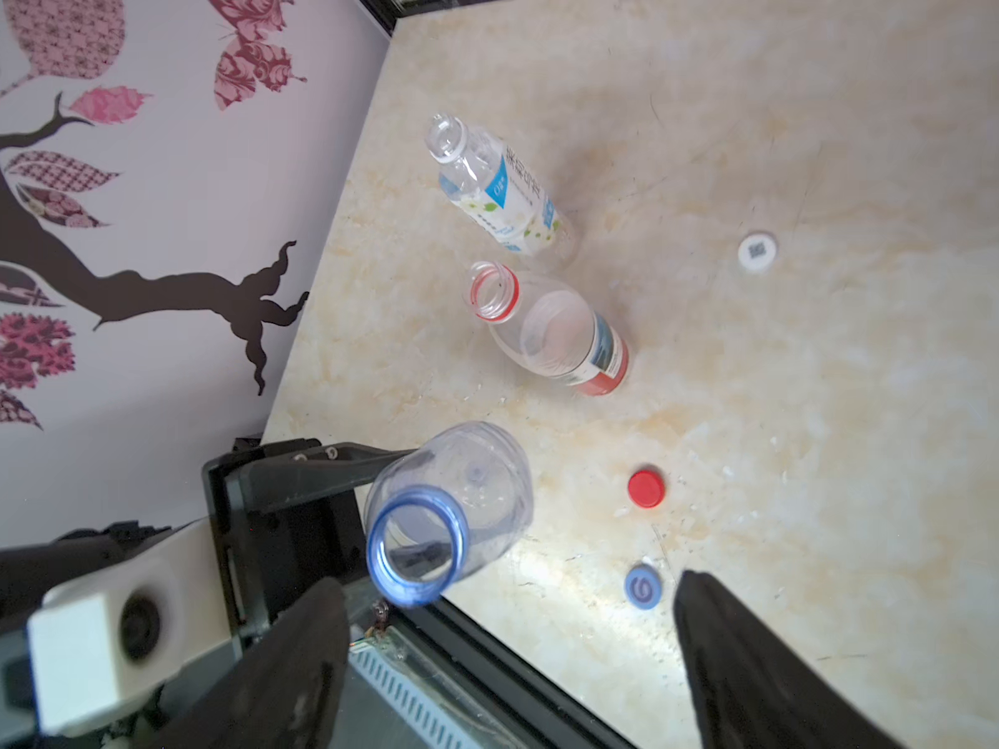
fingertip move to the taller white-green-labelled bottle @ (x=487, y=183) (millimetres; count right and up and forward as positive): -22, 57, 280
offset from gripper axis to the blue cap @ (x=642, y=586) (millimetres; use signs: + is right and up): 113, -246
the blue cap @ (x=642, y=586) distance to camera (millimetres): 373
